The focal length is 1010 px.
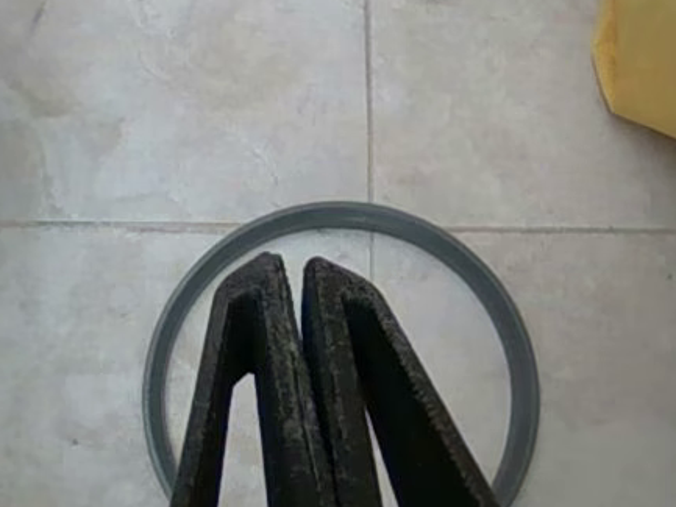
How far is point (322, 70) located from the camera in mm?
707

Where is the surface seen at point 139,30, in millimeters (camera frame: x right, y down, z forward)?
(-140, -155, 699)

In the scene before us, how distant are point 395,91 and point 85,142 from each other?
0.217 m

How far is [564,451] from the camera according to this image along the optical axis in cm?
67.4

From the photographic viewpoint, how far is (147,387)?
64.8 centimetres

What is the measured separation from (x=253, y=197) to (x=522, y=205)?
18.2cm

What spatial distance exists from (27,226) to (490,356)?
32.4cm

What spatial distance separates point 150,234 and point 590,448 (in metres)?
0.325

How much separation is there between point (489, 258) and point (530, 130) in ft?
0.309

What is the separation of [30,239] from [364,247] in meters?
0.226

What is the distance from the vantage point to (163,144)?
68.6 cm

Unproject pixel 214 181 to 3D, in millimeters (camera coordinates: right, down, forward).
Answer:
(-86, -49, 685)

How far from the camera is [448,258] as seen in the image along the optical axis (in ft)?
2.262

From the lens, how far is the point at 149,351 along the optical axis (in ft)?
2.154

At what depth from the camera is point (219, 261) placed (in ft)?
2.212

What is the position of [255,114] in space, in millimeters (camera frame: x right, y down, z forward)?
(-60, -95, 696)

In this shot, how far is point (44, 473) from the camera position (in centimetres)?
63.1

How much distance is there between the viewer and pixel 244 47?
704 mm
